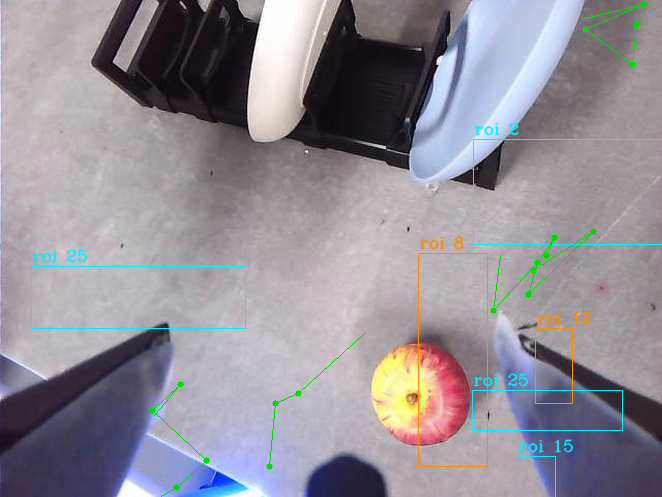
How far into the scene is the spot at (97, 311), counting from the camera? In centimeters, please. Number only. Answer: 48.2
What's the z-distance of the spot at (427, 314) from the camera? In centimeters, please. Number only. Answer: 39.6
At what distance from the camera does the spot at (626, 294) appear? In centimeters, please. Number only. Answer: 36.0
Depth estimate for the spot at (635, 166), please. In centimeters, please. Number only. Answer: 38.1
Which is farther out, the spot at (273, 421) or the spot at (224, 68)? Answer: spot at (224, 68)
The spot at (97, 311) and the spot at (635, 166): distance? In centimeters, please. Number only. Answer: 51.7
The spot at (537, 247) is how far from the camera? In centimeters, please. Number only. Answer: 38.6
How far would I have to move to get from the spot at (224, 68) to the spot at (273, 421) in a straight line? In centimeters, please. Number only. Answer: 47.9
